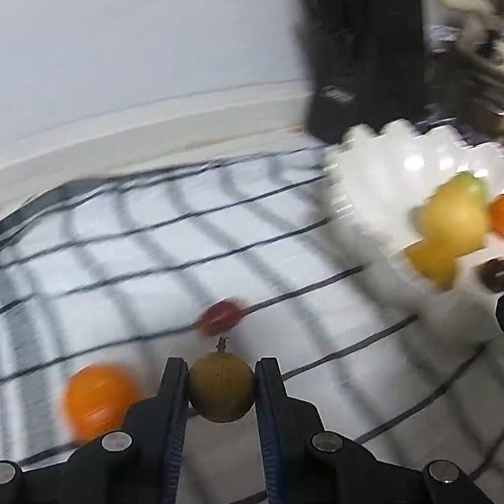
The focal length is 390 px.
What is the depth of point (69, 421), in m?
0.18
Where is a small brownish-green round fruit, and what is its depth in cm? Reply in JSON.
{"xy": [221, 388], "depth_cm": 11.0}
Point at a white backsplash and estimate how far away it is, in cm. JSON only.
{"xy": [73, 84], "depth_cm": 35.0}
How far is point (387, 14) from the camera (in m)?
0.32
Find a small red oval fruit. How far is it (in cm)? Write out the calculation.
Location: (221, 316)
Endpoints: (201, 333), (239, 303)
Size in the image = √((239 − 201)² + (333 − 303)²) = 48 px
True size ≈ 3.2 cm
Depth = focal length × true size ÷ size in the image = 390 × 3.2 ÷ 48 = 26.0 cm
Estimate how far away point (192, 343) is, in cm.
25.0
